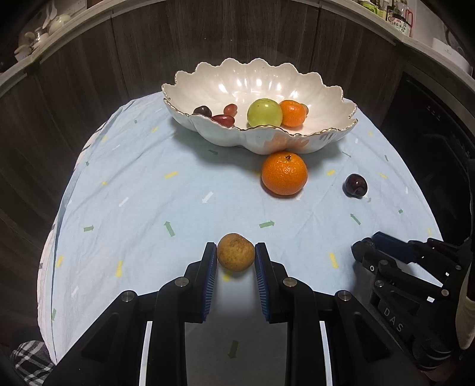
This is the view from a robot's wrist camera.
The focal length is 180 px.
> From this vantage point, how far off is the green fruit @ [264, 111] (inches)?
Around 8.3 inches
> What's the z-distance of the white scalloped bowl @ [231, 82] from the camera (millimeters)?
Around 303 millimeters
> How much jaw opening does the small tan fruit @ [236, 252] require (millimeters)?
Around 25 millimeters
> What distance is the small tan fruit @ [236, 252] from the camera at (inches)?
Around 4.2 inches
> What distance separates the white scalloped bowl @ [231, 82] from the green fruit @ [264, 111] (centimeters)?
Around 15.8 centimeters
